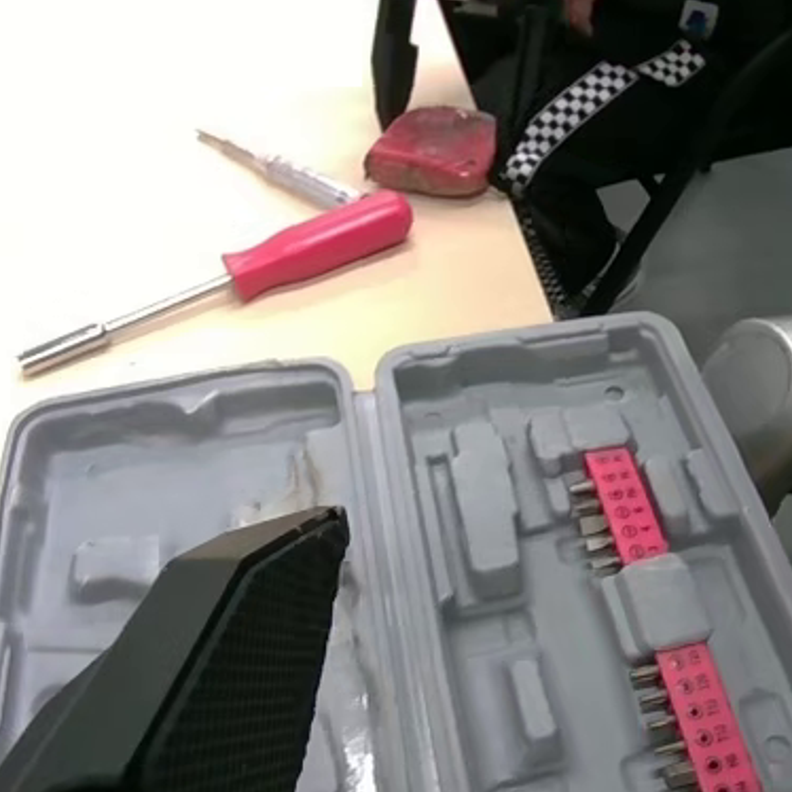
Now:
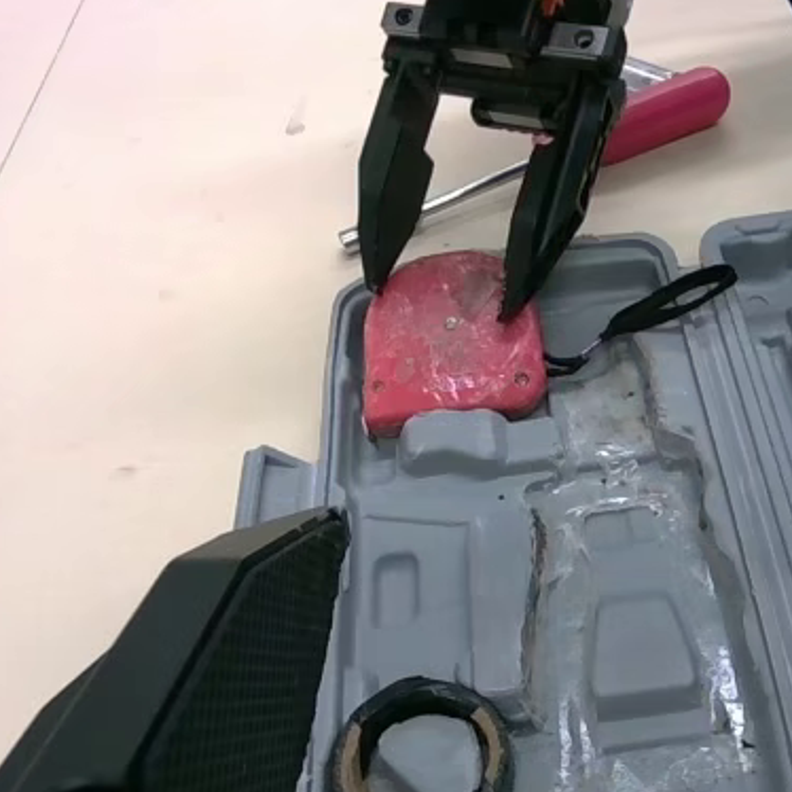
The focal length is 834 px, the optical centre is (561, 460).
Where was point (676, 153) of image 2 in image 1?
[371, 268]
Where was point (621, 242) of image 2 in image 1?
[302, 366]
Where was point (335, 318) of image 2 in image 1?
[10, 444]
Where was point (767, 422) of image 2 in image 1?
[421, 539]
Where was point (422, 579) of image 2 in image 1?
hidden
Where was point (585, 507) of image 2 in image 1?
hidden
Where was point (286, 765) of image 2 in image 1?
on the gripper
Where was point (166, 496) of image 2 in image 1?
out of view
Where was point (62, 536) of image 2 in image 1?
out of view
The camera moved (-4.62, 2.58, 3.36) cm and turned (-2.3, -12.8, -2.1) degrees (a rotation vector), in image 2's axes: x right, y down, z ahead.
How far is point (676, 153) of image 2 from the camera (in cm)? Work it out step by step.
Match in image 1: (371, 268)
Lens distortion: small
With the camera's turn undone = (371, 268) rotated by (2.3, 12.8, 2.1) degrees = (567, 234)
Disparity in x = 567 - 676 = -109 px
Pixels from centre = 567 - 561 = 6 px
Depth = (focal length × move right - pixels from centre × move ahead) / disparity = (834 × (-4.62) - 6 × 3.36) / (-109) = (-3853.08 - 20.16) / (-109) = -3873.24 / (-109) = 35.5 cm
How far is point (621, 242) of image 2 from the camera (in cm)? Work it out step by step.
Match in image 1: (302, 366)
Lens distortion: small
With the camera's turn undone = (302, 366) rotated by (2.3, 12.8, 2.1) degrees = (499, 331)
Disparity in x = 499 - 621 = -122 px
Pixels from centre = 499 - 561 = -62 px
Depth = (focal length × move right - pixels from centre × move ahead) / disparity = (834 × (-4.62) - (-62) × 3.36) / (-122) = (-3853.08 - (-208.32)) / (-122) = -3644.76 / (-122) = 29.9 cm
